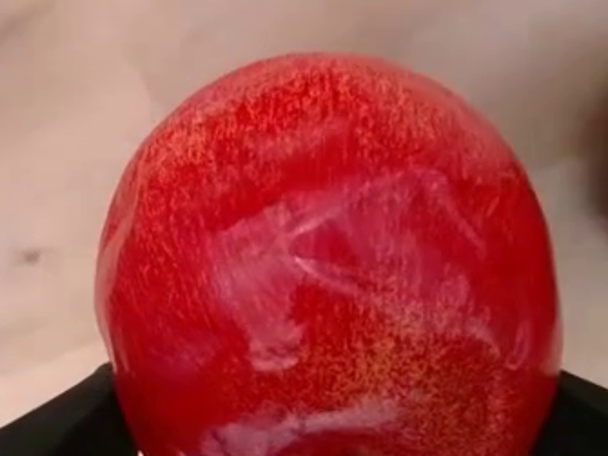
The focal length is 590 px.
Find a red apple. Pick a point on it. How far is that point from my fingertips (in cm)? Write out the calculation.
Where the fingertips would meet: pixel (325, 391), depth ≈ 11.0 cm
Red apple: pixel (331, 293), depth ≈ 7.1 cm
Forward = object depth − fingertip depth = 7.1 − 11.0 = -3.9 cm
Right of the fingertips ≈ -0.3 cm
Down from the fingertips ≈ -1.9 cm
Distance = √(forward² + right² + down²) = √((-3.9)² + (-0.3)² + (-1.9)²) = 4.3 cm
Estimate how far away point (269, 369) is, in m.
0.072
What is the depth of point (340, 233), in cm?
7.2
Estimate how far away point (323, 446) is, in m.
0.075
